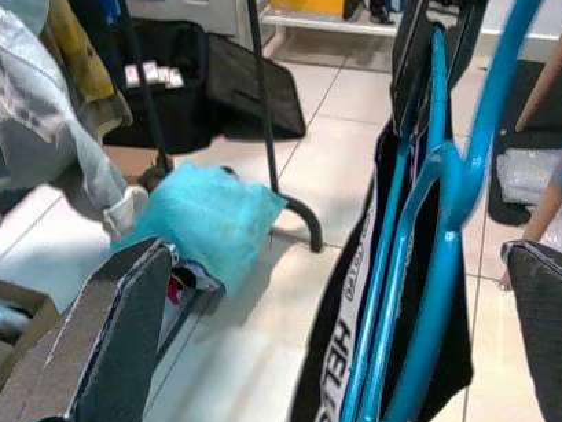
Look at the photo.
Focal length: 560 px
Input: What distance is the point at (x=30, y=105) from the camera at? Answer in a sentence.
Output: The depth is 18.0 inches.
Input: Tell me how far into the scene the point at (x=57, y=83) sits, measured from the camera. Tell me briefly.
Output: Estimated at 18.0 inches.
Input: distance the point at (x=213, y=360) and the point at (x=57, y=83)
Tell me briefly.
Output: Straight line: 30.5 inches.
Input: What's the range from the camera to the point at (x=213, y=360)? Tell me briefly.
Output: Roughly 44.1 inches from the viewpoint.
